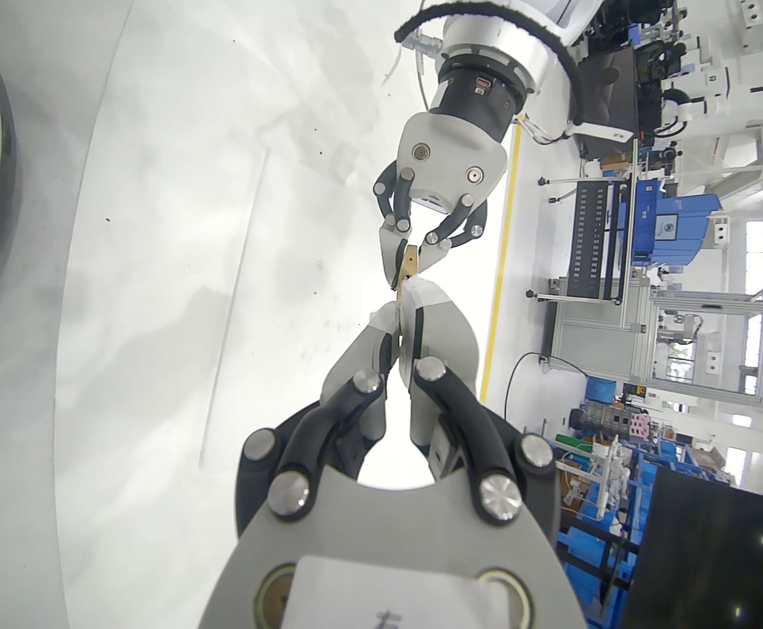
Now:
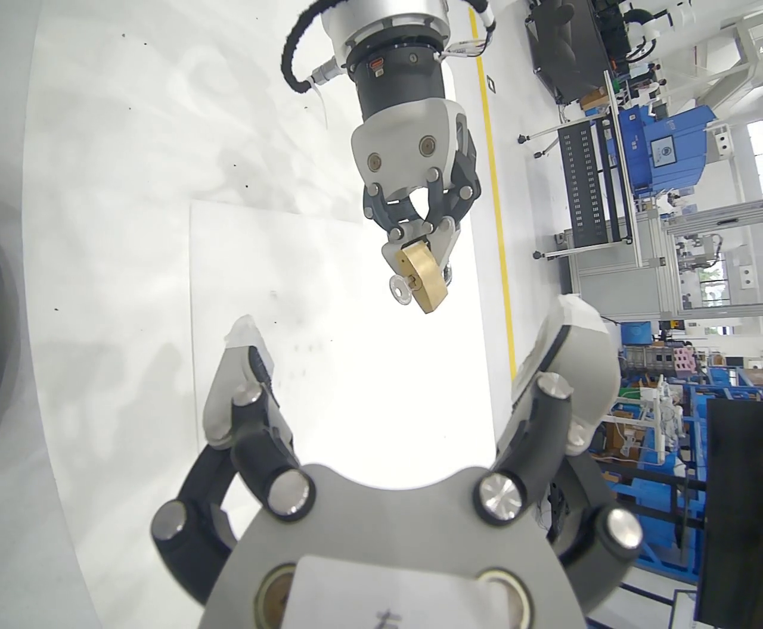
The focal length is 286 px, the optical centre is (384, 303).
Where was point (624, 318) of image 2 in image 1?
[594, 373]
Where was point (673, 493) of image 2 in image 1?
[606, 550]
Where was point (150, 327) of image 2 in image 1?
[197, 265]
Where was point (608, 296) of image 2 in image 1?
[585, 350]
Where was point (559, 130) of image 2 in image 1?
[579, 182]
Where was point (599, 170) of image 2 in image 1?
[606, 229]
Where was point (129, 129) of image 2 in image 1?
[227, 59]
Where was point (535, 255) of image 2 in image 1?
[528, 293]
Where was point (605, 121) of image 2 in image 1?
[623, 186]
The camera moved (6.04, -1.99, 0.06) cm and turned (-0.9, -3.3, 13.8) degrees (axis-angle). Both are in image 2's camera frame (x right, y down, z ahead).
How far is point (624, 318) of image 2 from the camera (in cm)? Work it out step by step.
In image 1: (594, 373)
Lens distortion: small
With the camera's turn undone = (594, 373) rotated by (0.9, 3.3, -13.8) degrees = (631, 315)
Shift in x = 631 − 624 = 7 px, too small to triangulate
Depth by eye ≈ 265.8 cm
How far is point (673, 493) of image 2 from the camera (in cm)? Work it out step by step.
In image 1: (606, 550)
Lens distortion: too large to triangulate
Depth by eye ≈ 161.0 cm
